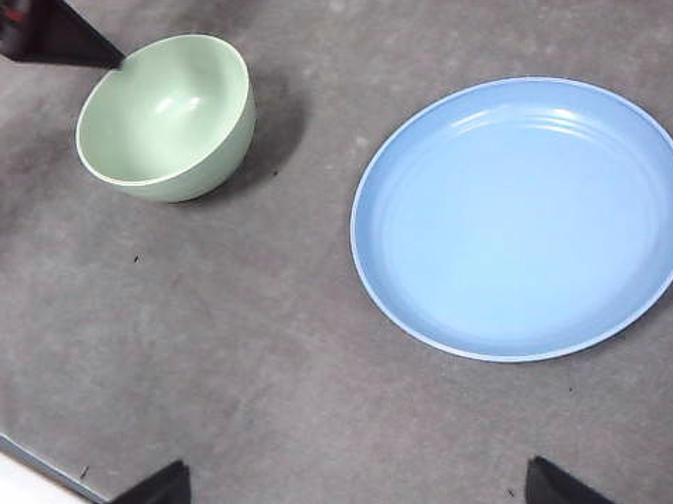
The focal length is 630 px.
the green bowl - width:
13.4 centimetres.
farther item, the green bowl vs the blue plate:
The green bowl.
